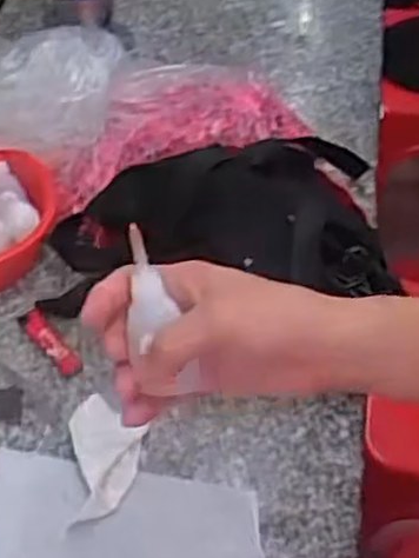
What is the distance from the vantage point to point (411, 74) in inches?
61.41

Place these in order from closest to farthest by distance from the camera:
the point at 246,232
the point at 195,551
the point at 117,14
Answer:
the point at 195,551, the point at 246,232, the point at 117,14

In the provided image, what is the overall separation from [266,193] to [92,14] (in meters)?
0.325

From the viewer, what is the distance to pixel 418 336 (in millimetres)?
419

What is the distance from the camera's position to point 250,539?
661mm

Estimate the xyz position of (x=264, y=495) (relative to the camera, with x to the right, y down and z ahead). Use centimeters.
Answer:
(4.2, 17.0, 68.6)

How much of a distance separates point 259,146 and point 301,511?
1.147 ft

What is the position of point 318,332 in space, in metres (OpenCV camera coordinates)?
(0.051, 0.025, 0.410)

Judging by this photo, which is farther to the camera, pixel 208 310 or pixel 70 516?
pixel 70 516

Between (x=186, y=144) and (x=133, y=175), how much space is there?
0.343 feet

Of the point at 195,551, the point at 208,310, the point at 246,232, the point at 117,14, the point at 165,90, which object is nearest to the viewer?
the point at 208,310

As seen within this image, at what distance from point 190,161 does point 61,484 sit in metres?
0.310

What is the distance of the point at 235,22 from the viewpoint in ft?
3.479

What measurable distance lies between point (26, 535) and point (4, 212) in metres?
0.283

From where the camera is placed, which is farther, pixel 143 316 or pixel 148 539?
pixel 148 539

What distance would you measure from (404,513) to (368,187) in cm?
43.2

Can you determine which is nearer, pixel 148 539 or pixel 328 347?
pixel 328 347

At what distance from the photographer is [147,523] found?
0.658 m

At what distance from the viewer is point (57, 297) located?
789mm

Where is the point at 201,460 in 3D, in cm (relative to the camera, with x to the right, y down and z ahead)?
(-0.7, 14.6, 69.5)

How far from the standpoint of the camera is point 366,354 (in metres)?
0.415

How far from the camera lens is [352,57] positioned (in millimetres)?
1032

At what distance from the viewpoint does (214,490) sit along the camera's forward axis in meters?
0.684
